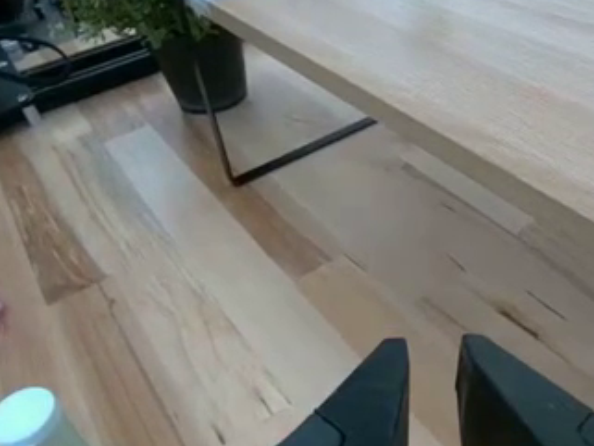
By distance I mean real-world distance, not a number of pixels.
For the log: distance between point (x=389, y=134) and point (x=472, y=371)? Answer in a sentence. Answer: It comes to 0.420 m.
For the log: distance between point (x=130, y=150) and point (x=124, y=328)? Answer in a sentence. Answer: It comes to 0.219 m.
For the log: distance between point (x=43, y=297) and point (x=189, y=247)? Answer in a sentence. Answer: It comes to 0.097 m.
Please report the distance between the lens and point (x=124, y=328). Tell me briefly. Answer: Close to 0.374 m.
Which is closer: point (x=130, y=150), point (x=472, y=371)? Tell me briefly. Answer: Looks like point (x=472, y=371).
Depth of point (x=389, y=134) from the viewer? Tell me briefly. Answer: 0.494 m, roughly.
